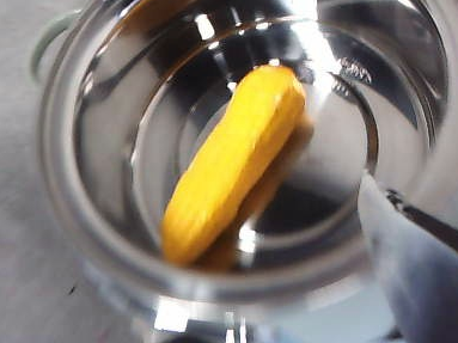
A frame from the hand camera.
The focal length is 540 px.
Horizontally speaking, is the open steamer seen at x=456, y=47 right of the tool tip? True or false?
true
If the hand keeps moving straight where it points, how far until the fingertips are level with the open steamer seen at x=456, y=47? In inches, please.
roughly 5 inches
